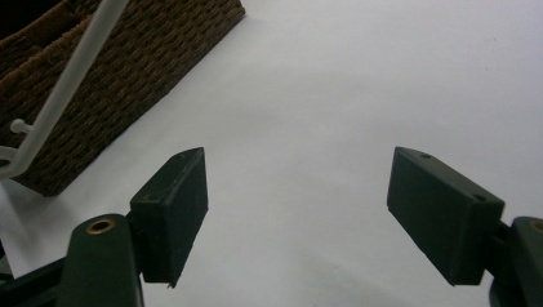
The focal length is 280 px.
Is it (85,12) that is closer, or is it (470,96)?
(470,96)

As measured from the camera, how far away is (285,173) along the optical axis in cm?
23.4

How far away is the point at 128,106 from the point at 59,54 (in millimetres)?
86

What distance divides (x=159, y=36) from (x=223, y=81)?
10.0 centimetres

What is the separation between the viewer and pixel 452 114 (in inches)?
8.38

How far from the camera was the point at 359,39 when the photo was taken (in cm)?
30.6

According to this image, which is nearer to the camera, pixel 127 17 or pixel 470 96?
pixel 470 96

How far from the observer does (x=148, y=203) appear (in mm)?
67

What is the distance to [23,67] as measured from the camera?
0.888 feet

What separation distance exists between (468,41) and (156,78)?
34.6 centimetres

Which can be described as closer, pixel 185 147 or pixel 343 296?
pixel 343 296

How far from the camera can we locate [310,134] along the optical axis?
24.9 centimetres

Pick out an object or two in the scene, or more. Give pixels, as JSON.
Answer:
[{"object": "hanger", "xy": [63, 96]}]

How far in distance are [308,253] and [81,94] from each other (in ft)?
0.978

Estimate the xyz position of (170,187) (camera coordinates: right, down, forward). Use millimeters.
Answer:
(-26, 9, 74)

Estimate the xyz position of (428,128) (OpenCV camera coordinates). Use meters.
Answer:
(0.120, -0.019, 0.213)

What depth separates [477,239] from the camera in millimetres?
68

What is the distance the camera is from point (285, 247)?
0.197 m
